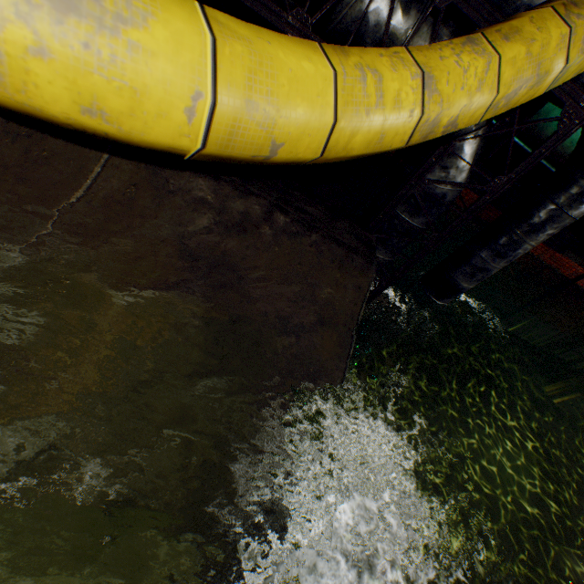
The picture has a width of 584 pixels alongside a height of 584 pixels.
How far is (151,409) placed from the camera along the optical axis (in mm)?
1061

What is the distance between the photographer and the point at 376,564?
18.1 ft

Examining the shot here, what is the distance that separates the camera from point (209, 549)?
4.02ft

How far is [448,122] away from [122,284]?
1.66 meters

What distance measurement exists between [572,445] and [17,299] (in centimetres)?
1801

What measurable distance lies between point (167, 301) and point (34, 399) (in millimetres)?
533

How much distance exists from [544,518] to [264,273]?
42.0 feet

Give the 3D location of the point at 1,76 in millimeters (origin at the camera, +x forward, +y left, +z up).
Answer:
(654, 651, 484)

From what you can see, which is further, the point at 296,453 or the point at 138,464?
the point at 296,453

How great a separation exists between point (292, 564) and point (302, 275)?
6.06 m

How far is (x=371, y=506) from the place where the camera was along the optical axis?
6375 millimetres

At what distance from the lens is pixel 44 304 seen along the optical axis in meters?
1.07

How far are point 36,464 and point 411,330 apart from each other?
37.2ft

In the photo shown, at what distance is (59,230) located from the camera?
1.19m

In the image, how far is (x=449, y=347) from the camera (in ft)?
37.6

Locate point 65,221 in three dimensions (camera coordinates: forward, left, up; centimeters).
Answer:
(121, 94, 29)

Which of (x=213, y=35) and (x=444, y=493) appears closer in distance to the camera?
(x=213, y=35)

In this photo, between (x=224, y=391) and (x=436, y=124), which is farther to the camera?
(x=436, y=124)

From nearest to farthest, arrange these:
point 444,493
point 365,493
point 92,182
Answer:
1. point 92,182
2. point 365,493
3. point 444,493

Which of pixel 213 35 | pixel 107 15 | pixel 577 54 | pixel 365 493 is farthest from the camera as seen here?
pixel 365 493

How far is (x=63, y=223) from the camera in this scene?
1.20m

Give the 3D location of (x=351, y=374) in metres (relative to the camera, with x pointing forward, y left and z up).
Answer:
(8.70, -1.78, -2.46)

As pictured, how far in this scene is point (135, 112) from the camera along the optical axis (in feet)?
2.58
